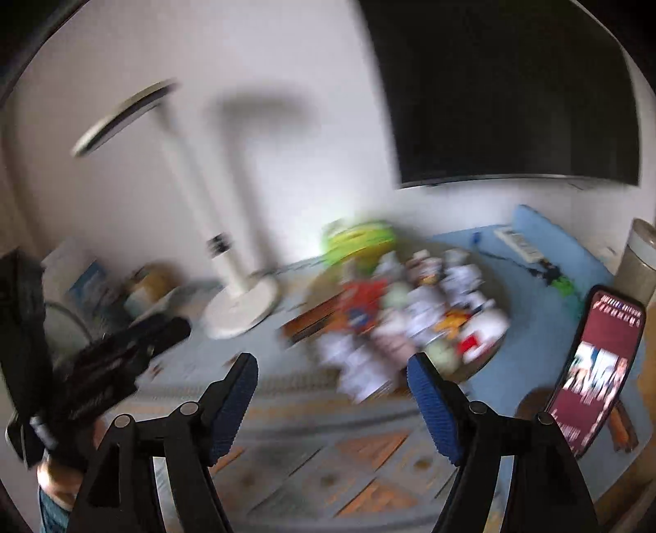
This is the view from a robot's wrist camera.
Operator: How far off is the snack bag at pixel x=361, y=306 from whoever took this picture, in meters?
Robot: Roughly 0.283 metres.
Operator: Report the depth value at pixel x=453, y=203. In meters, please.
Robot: Roughly 0.474 metres.
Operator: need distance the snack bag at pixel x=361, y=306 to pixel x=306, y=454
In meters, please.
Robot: Roughly 0.181 metres.
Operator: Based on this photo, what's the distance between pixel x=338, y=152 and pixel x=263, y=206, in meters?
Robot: Roughly 0.178 metres.
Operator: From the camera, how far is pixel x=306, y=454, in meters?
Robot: Roughly 0.235 metres.
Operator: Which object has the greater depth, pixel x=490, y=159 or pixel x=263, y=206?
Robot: Pixel x=263, y=206.
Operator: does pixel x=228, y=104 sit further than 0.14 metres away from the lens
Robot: Yep.
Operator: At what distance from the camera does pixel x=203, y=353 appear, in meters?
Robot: Roughly 0.394 metres.
